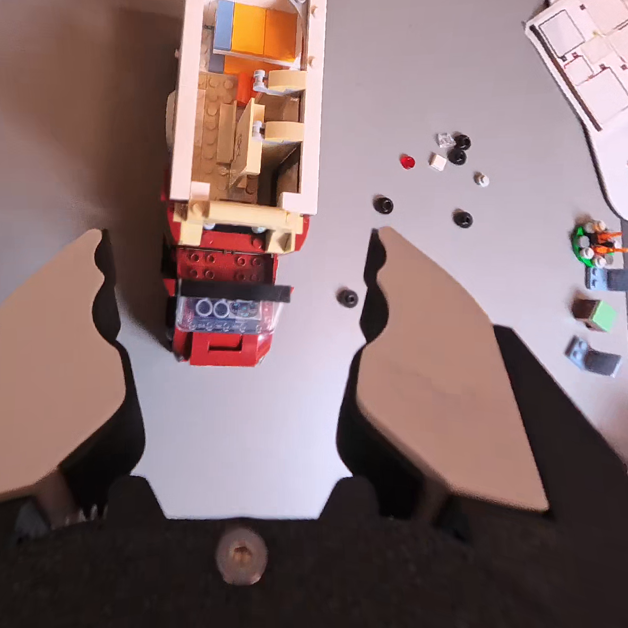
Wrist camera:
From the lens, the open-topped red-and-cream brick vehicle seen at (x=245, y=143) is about 0.174m away.
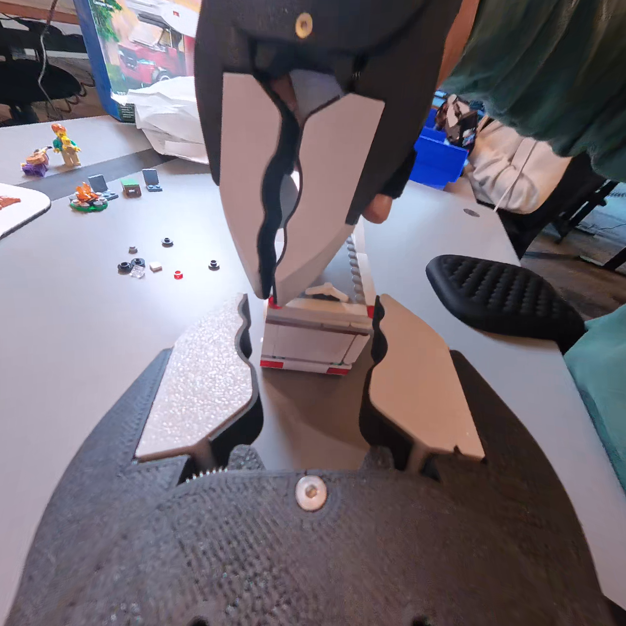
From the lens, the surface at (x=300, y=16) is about 0.084m away.
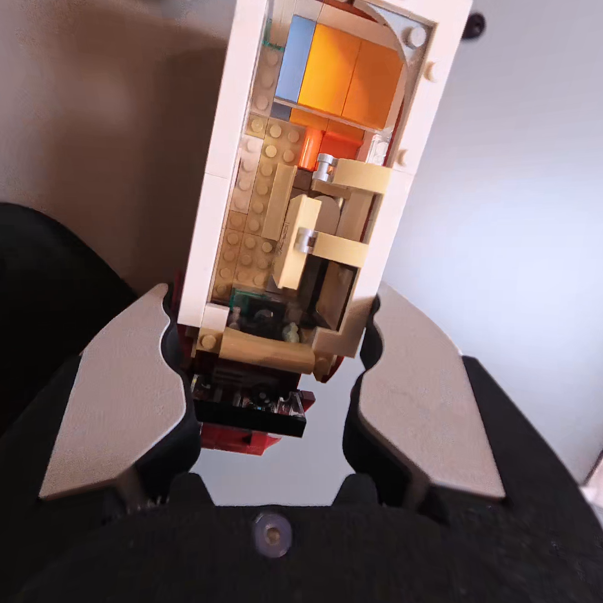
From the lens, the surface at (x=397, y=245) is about 0.185m away.
